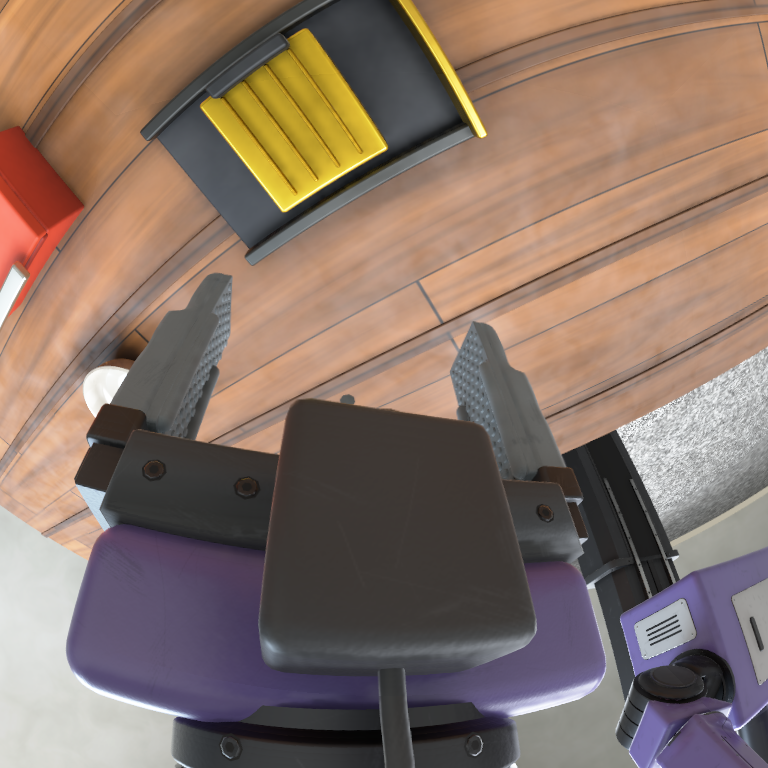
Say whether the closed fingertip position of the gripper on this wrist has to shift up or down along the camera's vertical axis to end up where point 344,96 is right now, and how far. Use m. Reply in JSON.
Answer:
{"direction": "up", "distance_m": 0.101}

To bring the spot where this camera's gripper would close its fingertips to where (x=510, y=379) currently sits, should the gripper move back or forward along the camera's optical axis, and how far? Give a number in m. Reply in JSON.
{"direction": "back", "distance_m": 0.026}

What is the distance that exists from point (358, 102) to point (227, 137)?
0.200 feet

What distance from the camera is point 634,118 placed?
18.0 centimetres

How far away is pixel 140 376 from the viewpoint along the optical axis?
3.50 inches

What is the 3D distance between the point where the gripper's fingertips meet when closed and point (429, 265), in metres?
0.122

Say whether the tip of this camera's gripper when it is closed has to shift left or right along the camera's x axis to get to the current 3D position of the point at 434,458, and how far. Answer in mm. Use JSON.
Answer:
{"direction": "right", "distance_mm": 21}

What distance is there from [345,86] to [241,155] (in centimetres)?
5.7

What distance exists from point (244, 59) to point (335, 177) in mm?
70

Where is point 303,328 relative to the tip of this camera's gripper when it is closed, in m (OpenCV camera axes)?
(-0.045, -0.017, 0.128)

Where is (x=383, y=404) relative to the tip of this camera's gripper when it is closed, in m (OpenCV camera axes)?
(0.013, 0.041, 0.184)

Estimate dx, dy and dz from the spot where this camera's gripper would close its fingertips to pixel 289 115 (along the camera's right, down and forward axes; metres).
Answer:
(-0.028, -0.095, -0.012)

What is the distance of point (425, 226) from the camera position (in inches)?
9.31

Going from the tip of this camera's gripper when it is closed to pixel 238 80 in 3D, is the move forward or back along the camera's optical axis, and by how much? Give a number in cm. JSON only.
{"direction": "back", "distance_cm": 3.2}

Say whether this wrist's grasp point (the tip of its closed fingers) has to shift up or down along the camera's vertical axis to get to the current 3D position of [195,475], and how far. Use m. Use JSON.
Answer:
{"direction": "down", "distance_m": 0.040}

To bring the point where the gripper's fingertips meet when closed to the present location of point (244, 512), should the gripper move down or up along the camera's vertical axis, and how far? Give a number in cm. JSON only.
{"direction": "down", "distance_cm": 4.5}

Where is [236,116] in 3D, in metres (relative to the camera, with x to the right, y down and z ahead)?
(-0.065, -0.117, 0.138)

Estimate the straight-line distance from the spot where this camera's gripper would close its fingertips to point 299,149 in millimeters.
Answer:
86

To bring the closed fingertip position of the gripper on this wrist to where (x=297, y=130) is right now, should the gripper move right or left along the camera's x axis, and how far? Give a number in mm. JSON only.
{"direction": "left", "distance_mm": 25}

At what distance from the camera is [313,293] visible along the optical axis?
0.869ft
